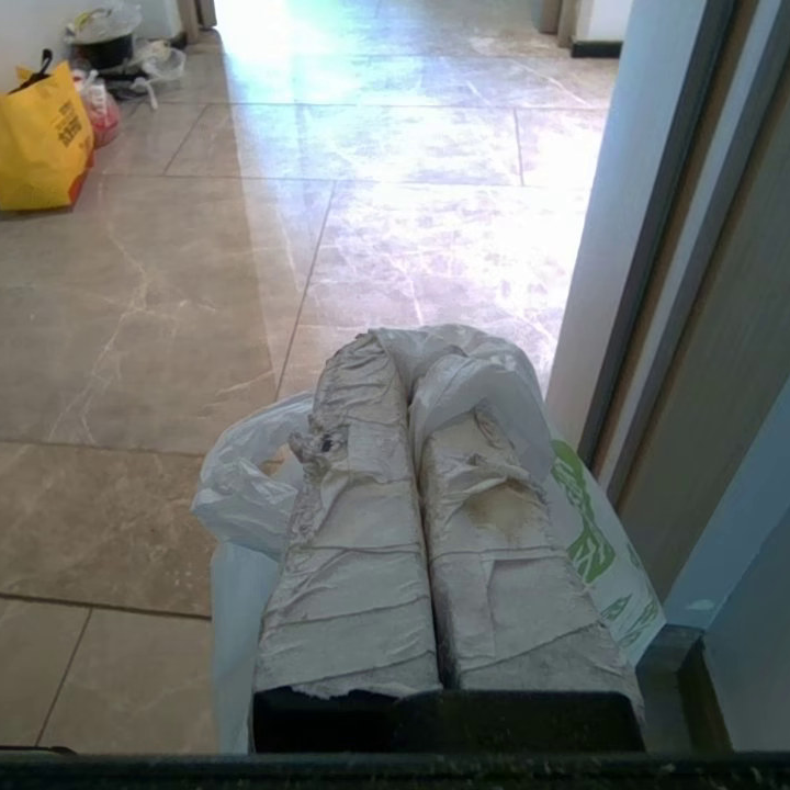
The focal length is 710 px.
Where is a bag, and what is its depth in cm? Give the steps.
Pixel: (33, 122)
Edge pixels: (20, 87), (57, 207)
Size in pixels = sqrt((57 - 20)^2 + (207 - 87)^2) = 126 px
Actual size: about 24.2 cm
Depth = focal length * actual size / size in pixels = 710 * 24.2 / 126 = 136.4 cm
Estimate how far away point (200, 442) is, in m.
1.063
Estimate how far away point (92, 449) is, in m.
1.058
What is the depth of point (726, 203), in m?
0.436
